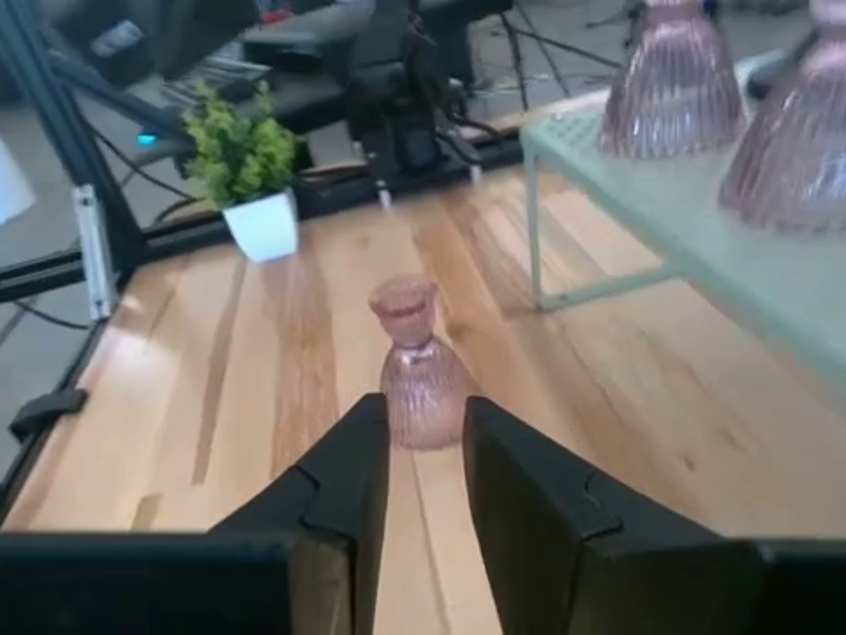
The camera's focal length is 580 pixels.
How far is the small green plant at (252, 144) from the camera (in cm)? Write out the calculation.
Physical span ~ 9.2 cm
Edge pixels: (198, 148), (297, 141)
Span in the image = sqrt((297 - 198)**2 + (148 - 141)**2) = 99 px
Distance = focal length * physical span / span in the image = 580 * 9.2 / 99 = 53.9 cm
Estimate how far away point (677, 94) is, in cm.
26.7
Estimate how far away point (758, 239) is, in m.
0.201
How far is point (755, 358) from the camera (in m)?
0.336
